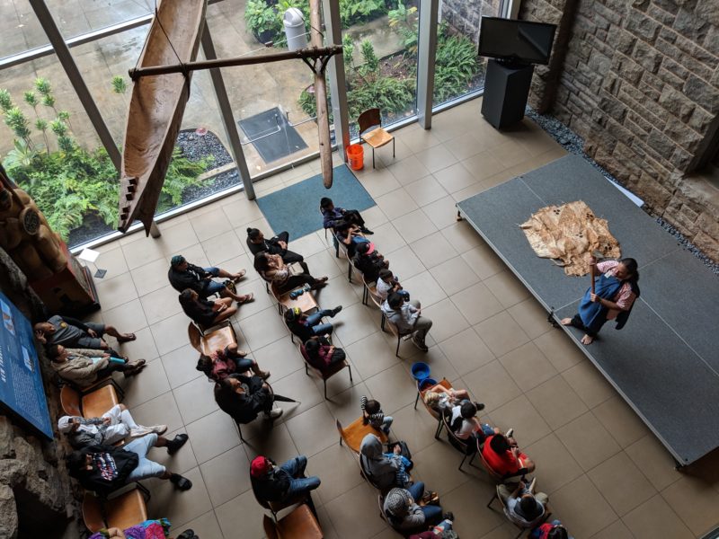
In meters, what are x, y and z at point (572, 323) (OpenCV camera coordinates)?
(2.33, 0.60, 6.19)

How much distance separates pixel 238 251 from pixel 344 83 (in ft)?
8.82

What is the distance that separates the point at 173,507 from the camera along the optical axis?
17.8 feet

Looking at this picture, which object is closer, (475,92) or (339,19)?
(339,19)

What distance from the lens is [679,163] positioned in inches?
268

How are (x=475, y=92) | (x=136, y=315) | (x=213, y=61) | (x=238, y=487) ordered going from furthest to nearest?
1. (x=475, y=92)
2. (x=136, y=315)
3. (x=238, y=487)
4. (x=213, y=61)

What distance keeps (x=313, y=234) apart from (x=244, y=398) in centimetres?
287

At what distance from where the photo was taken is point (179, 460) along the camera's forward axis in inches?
225

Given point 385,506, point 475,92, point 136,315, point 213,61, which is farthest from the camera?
point 475,92

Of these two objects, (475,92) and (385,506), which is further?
(475,92)

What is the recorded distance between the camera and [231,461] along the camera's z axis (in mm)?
5680

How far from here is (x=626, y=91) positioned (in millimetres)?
7078

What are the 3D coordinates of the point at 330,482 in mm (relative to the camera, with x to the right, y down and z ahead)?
(-282, 2059, 5457)

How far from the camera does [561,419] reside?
18.9 feet

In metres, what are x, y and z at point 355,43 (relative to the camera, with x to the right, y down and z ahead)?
(-0.06, -3.10, 7.76)

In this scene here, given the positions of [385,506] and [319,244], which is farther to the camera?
[319,244]

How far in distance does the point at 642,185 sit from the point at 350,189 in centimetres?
390

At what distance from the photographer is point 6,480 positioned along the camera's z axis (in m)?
4.14

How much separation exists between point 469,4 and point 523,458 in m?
6.48

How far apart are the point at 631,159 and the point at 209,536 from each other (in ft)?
22.1

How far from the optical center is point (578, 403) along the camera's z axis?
5875 millimetres

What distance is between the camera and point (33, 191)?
7.00 m

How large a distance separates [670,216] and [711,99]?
1611 mm
